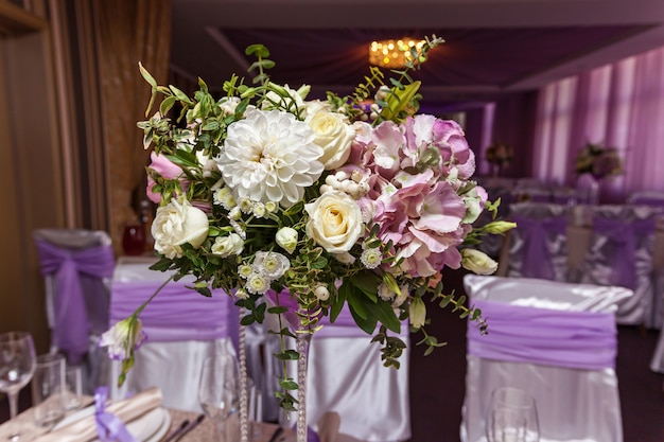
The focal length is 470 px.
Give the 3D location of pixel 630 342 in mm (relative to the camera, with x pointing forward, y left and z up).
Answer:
(3719, -2350, -960)

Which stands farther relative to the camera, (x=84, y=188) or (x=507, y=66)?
(x=507, y=66)

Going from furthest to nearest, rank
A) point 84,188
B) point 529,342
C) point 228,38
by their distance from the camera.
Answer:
point 228,38, point 84,188, point 529,342

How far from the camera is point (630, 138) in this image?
6633 millimetres

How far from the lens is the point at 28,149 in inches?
116

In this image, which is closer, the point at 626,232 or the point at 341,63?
the point at 626,232

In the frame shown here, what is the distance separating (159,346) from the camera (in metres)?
1.60

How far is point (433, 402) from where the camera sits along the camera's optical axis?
274cm

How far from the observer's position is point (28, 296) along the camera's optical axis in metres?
2.96

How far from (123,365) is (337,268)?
36 cm

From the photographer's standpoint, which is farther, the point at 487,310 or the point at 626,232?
the point at 626,232

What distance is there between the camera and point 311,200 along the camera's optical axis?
625 mm

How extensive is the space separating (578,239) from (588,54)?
3351 mm

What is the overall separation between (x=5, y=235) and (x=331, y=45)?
3.91 m

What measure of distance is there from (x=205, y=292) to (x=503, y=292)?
41.0 inches

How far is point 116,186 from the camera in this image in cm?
359

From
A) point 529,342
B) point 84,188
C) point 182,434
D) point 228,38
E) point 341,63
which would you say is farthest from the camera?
point 341,63

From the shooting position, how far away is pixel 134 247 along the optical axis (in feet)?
9.46

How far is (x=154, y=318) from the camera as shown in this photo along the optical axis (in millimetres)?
1615

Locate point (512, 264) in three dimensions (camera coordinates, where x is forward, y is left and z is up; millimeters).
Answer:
(4242, -1624, -390)

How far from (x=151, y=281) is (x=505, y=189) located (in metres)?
6.01

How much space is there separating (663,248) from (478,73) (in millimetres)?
4569

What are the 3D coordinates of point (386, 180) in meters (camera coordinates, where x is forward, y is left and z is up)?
(0.62, -0.07, 0.05)
